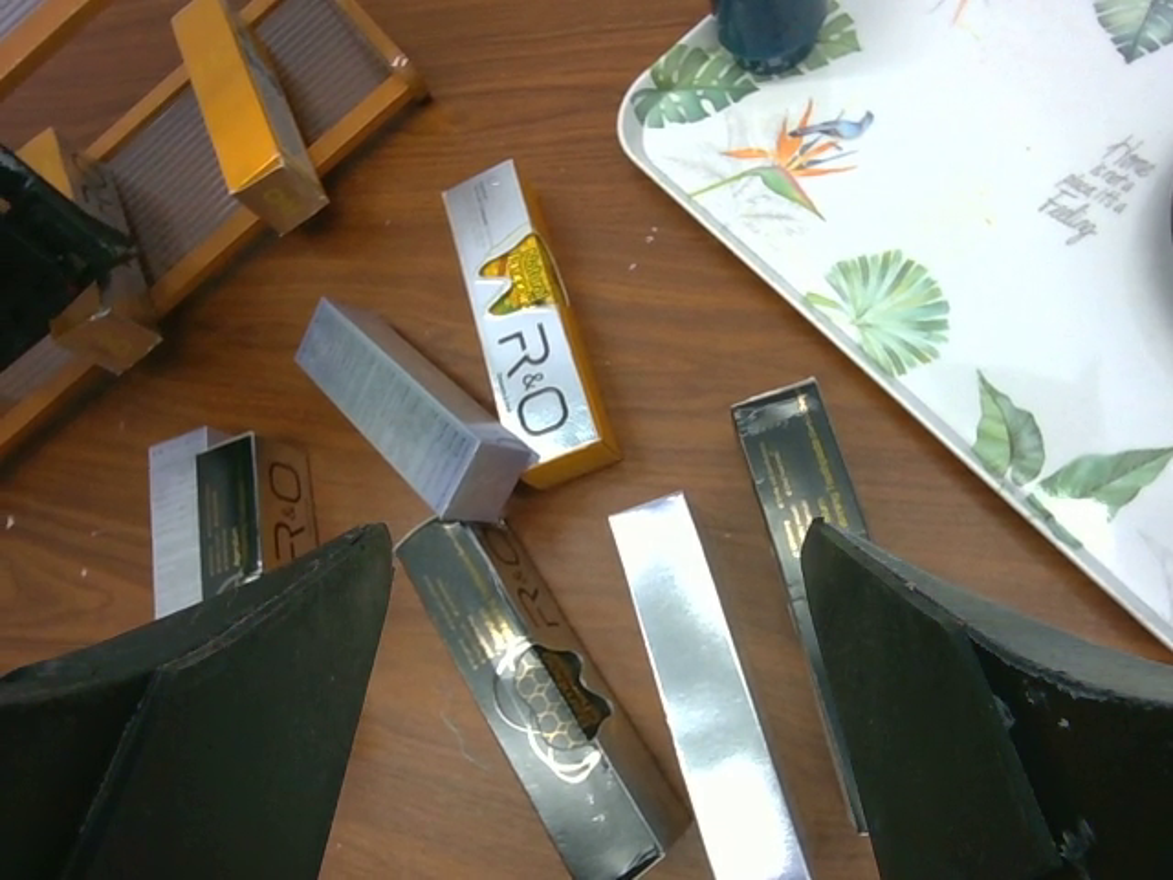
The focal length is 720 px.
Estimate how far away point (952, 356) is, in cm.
35.2
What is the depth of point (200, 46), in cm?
48.2
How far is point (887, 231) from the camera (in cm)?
37.8
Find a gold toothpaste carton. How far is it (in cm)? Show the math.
Location: (547, 398)
Opposite edges: (481, 340), (569, 310)
Size in the image = sqrt((569 - 481)^2 + (340 - 310)^2) = 93 px
Physical size ≈ 5.1 cm
Depth = focal length * physical size / size in the image = 720 * 5.1 / 93 = 39.5 cm
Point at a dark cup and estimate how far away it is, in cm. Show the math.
Location: (767, 35)
Opposite edges: (719, 37), (816, 37)
Size in the image = 816 - 719 = 97 px
Physical size ≈ 5.4 cm
Depth = focal length * physical size / size in the image = 720 * 5.4 / 97 = 40.1 cm
